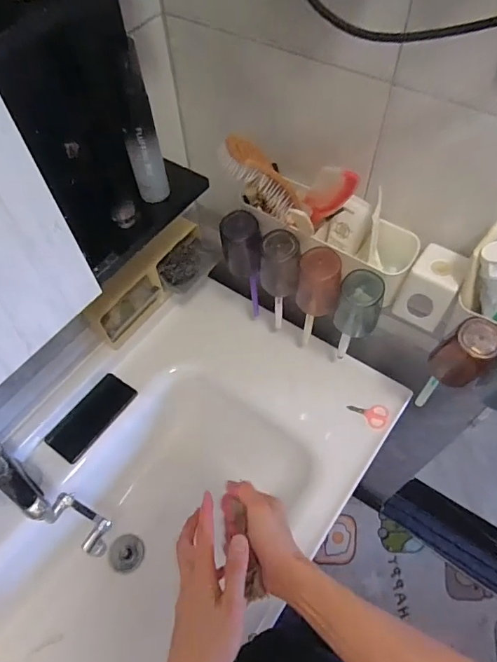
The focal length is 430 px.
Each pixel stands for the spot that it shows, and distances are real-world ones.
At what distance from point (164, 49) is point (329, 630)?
0.723 metres

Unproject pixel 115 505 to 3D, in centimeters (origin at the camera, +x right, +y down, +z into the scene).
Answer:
(-23.5, 30.9, 73.6)

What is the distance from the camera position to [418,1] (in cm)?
42.2

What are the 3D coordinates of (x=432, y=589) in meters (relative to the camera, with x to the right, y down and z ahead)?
(0.547, 0.773, 1.239)

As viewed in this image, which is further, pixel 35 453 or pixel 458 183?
pixel 35 453

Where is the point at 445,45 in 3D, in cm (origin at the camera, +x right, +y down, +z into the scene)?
(18.3, -26.4, 43.1)

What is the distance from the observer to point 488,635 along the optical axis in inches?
45.49

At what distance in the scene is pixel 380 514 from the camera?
4.376 feet

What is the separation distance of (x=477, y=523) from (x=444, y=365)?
3.446 ft

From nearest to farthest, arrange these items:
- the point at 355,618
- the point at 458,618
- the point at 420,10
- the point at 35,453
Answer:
the point at 355,618 < the point at 420,10 < the point at 35,453 < the point at 458,618

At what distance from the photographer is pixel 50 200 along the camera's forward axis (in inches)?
15.89

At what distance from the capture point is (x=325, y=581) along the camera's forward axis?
398 mm

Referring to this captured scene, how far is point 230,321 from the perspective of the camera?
31.94 inches

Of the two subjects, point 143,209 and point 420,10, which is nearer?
point 420,10

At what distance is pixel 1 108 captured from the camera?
33.6 centimetres

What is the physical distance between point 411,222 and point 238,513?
1.377 ft

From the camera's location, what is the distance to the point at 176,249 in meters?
0.764

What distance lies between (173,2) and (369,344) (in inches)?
23.21

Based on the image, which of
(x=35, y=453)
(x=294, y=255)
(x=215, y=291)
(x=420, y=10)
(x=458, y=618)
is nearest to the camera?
(x=420, y=10)

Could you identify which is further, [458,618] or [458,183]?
[458,618]

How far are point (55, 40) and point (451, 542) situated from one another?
150.2 centimetres

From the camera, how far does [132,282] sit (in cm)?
72.2

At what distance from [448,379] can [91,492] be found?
0.590 metres
